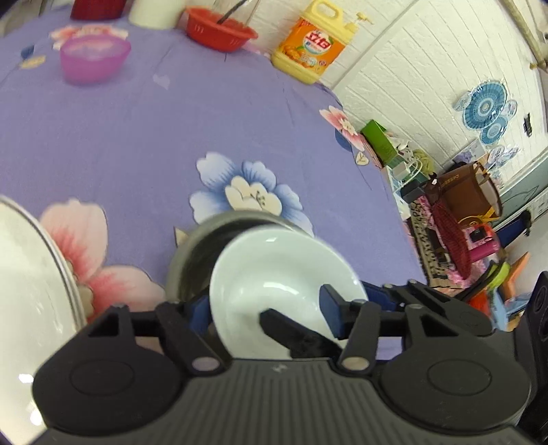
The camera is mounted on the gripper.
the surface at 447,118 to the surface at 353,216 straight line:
95 cm
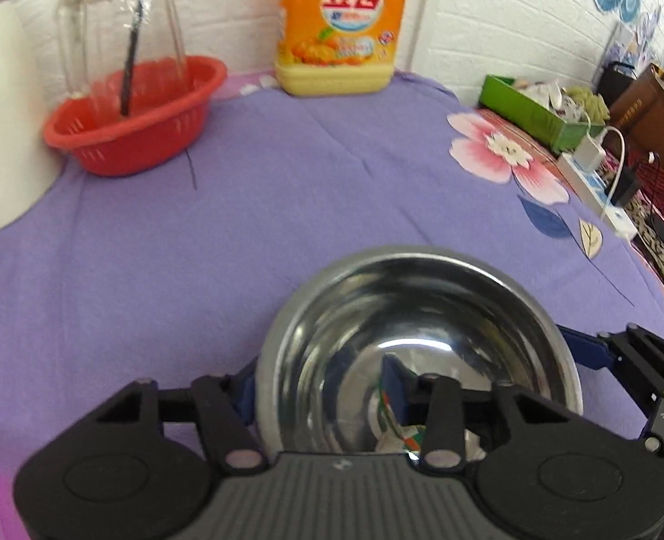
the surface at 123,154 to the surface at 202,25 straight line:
22 cm
